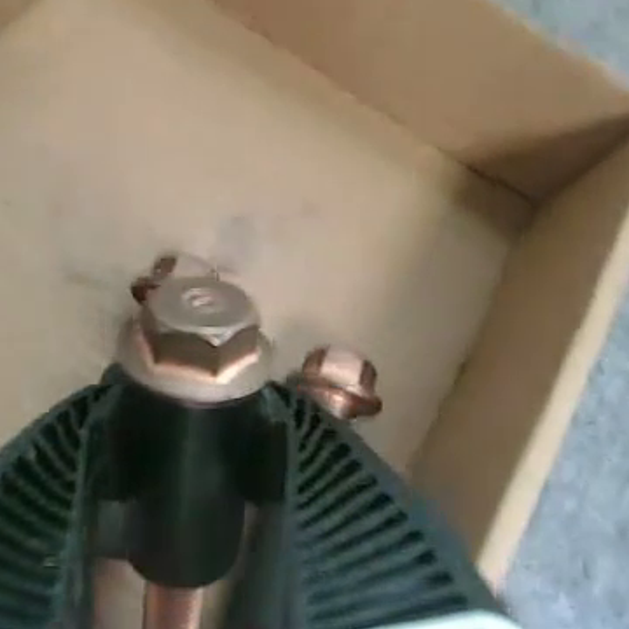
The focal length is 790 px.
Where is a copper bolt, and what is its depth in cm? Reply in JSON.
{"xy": [339, 376], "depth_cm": 16.4}
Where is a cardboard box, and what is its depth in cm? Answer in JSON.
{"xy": [117, 48], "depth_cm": 21.0}
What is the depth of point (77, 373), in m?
0.171
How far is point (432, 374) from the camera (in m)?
0.187
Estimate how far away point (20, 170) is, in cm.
18.9
